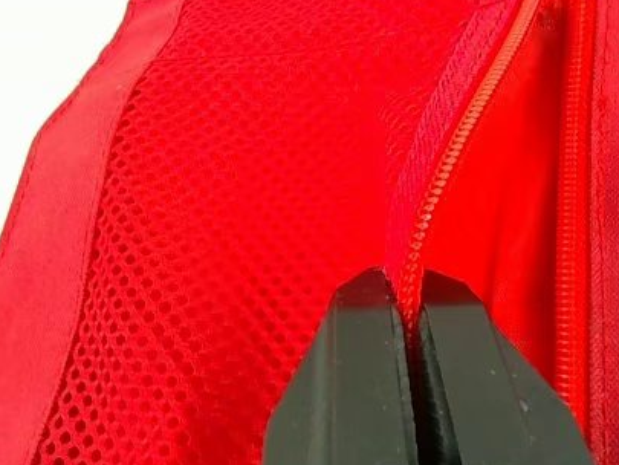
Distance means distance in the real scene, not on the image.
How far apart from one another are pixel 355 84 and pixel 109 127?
66 millimetres

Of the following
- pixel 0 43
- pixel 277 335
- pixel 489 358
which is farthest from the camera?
pixel 0 43

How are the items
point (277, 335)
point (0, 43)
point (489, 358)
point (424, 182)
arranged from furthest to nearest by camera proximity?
point (0, 43) → point (277, 335) → point (424, 182) → point (489, 358)

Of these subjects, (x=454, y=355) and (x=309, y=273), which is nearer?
(x=454, y=355)

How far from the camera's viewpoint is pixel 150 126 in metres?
0.155

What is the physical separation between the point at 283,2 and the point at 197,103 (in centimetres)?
4.0

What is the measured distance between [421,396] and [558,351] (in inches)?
1.96

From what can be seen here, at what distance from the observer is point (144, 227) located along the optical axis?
0.144 meters

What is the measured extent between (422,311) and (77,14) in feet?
0.647

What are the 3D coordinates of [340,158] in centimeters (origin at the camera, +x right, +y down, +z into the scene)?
(0.7, -1.7, 13.7)

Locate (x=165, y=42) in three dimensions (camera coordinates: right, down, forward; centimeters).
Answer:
(-4.1, -5.5, 17.4)

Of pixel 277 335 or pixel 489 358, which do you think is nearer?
pixel 489 358

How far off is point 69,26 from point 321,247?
14.8 centimetres

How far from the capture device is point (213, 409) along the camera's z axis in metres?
0.123

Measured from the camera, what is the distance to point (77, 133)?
0.169m

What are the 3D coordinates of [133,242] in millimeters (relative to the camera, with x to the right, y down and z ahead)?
(-41, 2, 143)

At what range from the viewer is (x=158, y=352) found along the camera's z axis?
0.132 m

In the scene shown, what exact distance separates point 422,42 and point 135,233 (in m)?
0.082

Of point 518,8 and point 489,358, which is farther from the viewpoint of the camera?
point 518,8

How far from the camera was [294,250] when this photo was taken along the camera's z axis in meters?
0.132

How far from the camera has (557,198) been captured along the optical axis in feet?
0.400

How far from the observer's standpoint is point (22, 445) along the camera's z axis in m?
0.138

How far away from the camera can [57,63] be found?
0.691ft
